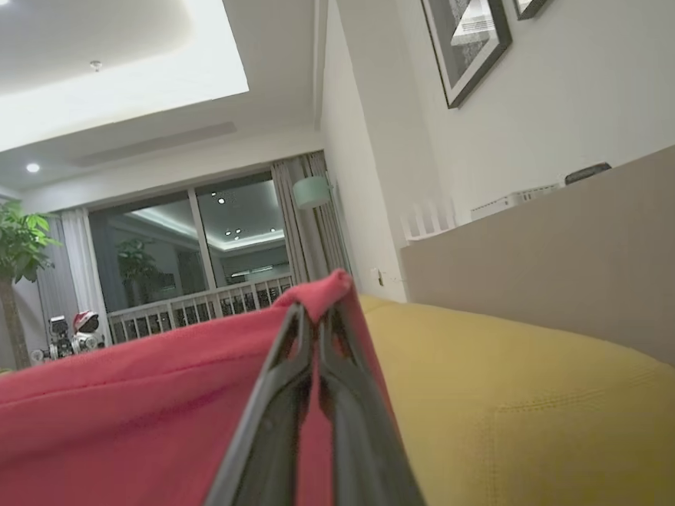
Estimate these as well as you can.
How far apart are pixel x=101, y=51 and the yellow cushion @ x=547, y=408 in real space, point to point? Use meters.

approx. 2.872 meters

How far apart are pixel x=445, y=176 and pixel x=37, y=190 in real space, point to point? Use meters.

approx. 3.872 meters

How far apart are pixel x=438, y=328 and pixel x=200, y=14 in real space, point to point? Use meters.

approx. 2.276 meters

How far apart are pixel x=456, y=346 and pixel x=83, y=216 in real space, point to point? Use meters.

approx. 4.093 meters

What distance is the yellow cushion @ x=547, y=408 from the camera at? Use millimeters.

approx. 415 millimeters

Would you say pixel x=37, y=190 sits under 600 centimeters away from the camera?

yes

